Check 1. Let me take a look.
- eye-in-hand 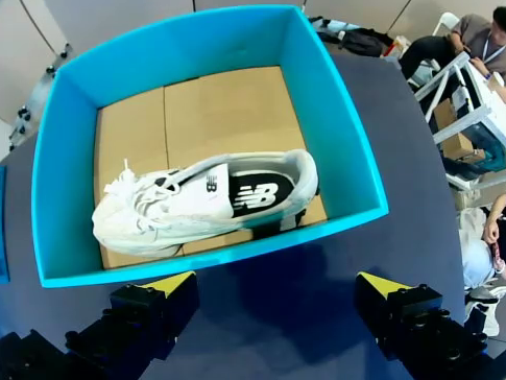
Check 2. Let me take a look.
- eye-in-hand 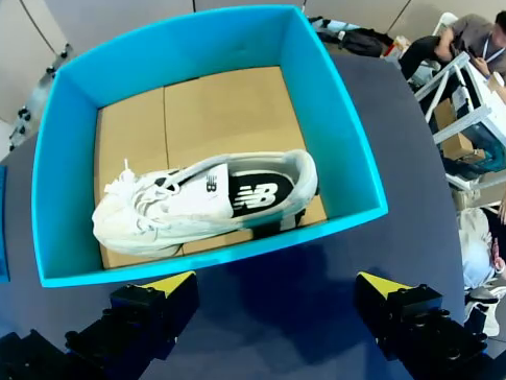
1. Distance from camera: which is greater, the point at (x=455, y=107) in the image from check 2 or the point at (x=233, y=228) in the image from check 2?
The point at (x=455, y=107) in the image from check 2.
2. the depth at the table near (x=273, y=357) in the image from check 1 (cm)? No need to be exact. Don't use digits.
Twenty-six centimetres.
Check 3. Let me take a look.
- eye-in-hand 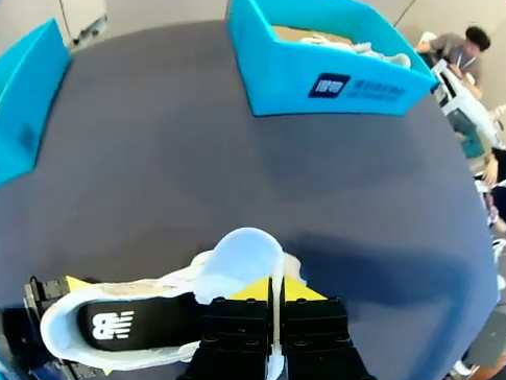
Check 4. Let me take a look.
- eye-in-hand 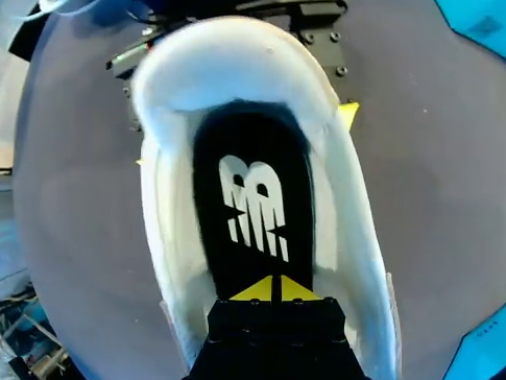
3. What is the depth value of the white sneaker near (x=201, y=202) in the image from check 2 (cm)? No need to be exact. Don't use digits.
Twenty centimetres.
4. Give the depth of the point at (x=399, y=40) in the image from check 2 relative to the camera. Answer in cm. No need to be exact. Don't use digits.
One hundred nineteen centimetres.
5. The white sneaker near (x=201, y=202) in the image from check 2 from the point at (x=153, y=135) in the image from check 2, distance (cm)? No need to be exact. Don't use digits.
Nineteen centimetres.
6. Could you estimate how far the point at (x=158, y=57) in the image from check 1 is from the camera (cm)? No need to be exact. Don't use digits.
Twenty-seven centimetres.
